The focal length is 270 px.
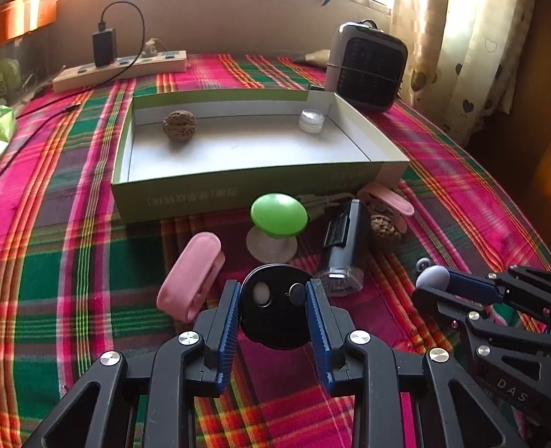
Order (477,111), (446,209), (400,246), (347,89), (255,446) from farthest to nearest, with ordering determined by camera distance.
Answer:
(477,111), (347,89), (446,209), (400,246), (255,446)

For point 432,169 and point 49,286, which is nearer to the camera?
point 49,286

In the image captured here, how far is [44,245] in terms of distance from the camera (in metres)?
0.135

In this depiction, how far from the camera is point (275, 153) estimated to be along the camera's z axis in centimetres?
24.3

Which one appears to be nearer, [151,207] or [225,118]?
[151,207]

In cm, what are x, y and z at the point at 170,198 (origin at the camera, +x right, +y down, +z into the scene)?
(-6.6, -1.6, 15.8)

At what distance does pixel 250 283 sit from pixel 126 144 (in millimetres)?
164

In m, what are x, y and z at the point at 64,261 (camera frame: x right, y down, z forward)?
(-0.139, 0.025, 0.133)

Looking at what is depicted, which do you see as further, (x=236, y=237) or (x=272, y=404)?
(x=236, y=237)

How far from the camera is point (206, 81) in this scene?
35.4cm

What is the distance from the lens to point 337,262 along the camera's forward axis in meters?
0.142

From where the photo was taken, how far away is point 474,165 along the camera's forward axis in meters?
0.351

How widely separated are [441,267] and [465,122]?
36.35 inches

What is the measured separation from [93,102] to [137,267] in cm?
29.6

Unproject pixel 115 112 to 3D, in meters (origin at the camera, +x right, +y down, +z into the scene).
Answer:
(-0.198, -0.137, 0.264)

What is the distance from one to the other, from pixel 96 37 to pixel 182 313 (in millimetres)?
470

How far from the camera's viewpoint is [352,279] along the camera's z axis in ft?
0.444

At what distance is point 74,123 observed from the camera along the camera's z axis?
23.8cm

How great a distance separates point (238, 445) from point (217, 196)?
0.147m

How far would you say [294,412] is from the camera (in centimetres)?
10.7

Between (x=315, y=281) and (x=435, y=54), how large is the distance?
61.1 centimetres

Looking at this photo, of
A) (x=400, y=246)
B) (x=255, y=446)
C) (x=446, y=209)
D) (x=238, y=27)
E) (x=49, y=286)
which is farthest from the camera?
(x=238, y=27)

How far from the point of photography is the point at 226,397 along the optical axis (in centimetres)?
10.7
